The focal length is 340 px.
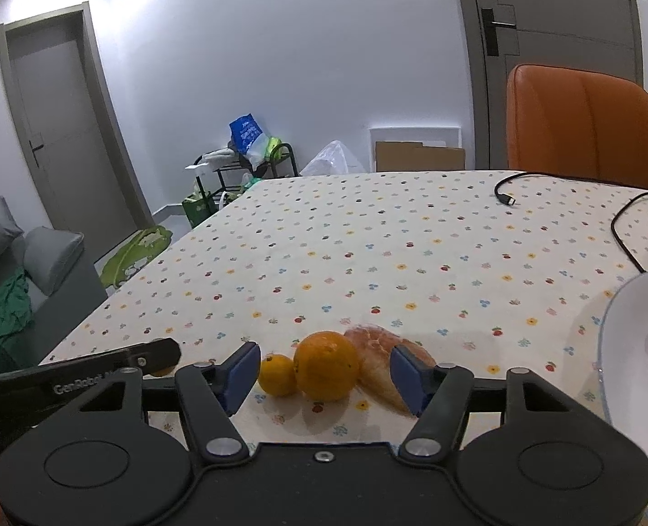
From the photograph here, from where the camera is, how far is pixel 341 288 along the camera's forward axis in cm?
27.6

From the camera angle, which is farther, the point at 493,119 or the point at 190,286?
the point at 493,119

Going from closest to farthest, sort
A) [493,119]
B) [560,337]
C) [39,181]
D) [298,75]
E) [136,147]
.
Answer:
[560,337] < [493,119] < [298,75] < [39,181] < [136,147]

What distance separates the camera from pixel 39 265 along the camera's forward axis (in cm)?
119.6

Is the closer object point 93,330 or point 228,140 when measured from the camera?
point 93,330

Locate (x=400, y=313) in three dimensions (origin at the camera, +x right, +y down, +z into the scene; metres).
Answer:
(0.055, 0.036, 0.238)

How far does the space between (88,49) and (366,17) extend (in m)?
2.10

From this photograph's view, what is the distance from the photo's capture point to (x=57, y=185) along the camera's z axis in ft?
6.22

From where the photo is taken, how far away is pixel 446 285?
0.832 ft

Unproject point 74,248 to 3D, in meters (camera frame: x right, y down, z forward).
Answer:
(-1.115, -0.071, 1.217)

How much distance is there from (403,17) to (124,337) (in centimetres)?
164.3

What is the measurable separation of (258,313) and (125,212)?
278.1 cm

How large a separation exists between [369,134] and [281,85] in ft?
1.86

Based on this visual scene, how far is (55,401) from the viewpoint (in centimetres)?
9.0

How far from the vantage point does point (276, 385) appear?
18.9 centimetres

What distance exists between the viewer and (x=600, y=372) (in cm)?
11.5

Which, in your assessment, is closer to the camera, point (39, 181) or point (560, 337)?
point (560, 337)

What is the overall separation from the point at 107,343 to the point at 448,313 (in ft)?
0.98

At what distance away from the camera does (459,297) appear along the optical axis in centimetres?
23.9

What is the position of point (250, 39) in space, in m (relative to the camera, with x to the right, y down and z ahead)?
(-0.411, -1.254, 1.576)

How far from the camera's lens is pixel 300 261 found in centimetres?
32.4

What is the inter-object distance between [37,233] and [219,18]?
1.63 m

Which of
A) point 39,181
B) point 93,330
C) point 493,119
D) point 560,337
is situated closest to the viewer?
point 560,337
